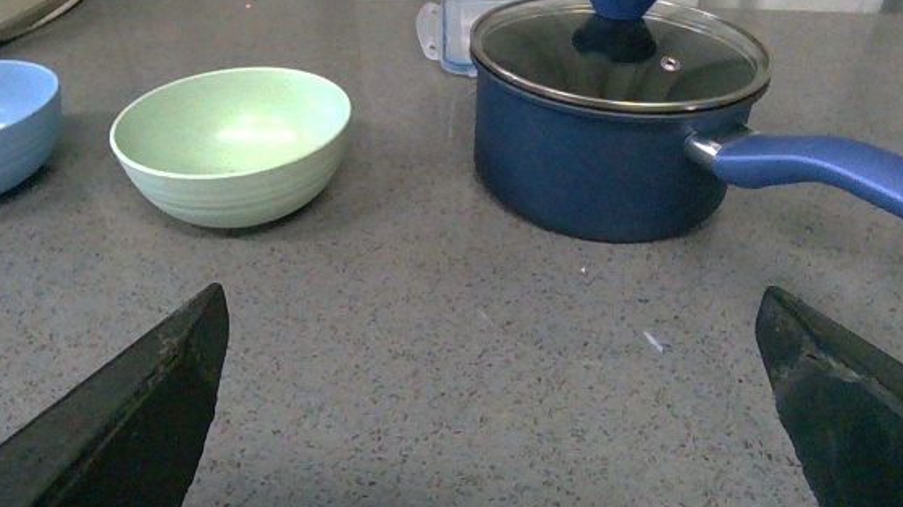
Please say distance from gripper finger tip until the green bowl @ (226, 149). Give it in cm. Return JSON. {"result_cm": 35.2}
